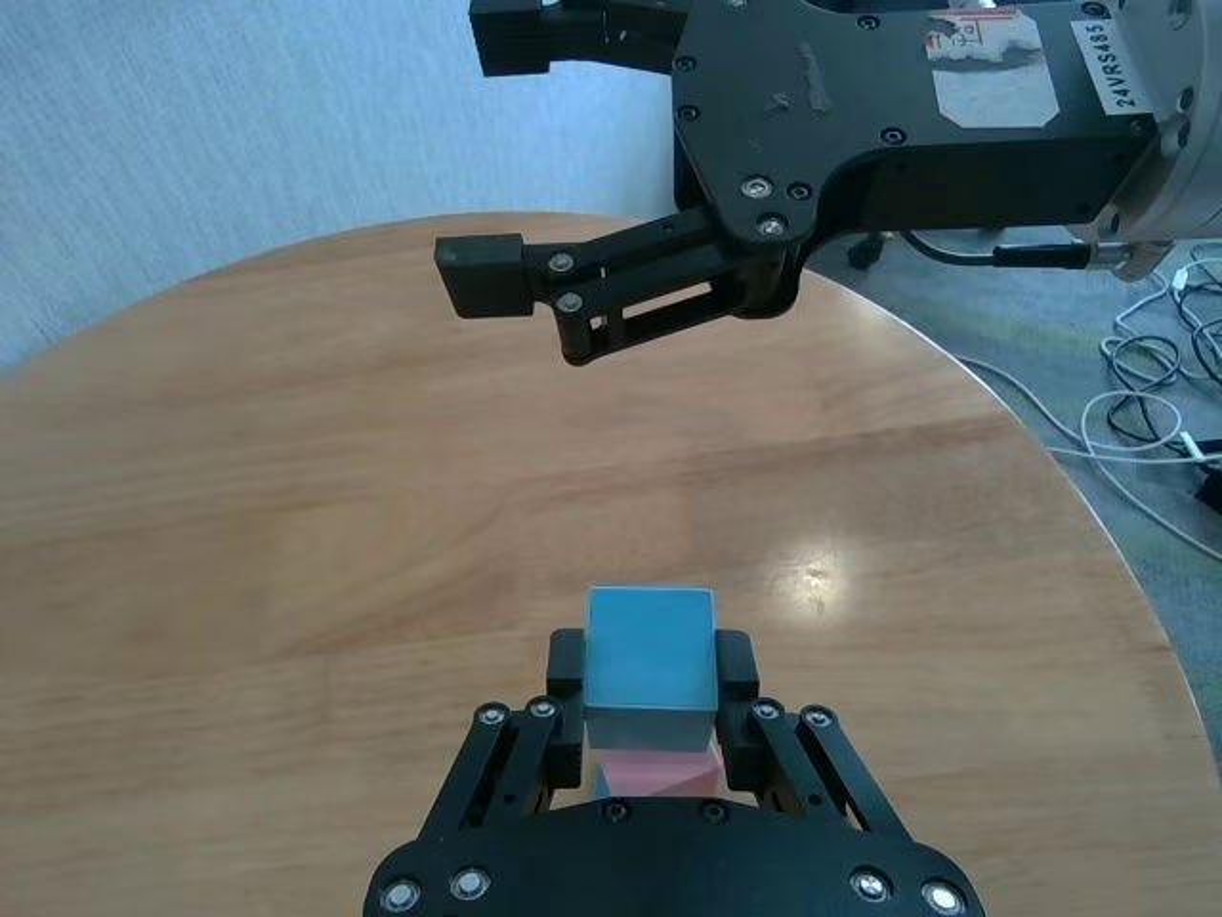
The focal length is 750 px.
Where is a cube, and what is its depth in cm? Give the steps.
Pixel: (652, 660)
Edges: (652, 587), (652, 749)
Apparent size = 749 − 587 = 162 px
True size ≈ 3.7 cm
Distance from the camera = focal length × true size ÷ apparent size = 750 × 3.7 ÷ 162 = 17.1 cm
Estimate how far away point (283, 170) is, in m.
0.581
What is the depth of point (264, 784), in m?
0.262
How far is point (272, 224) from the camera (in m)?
0.584
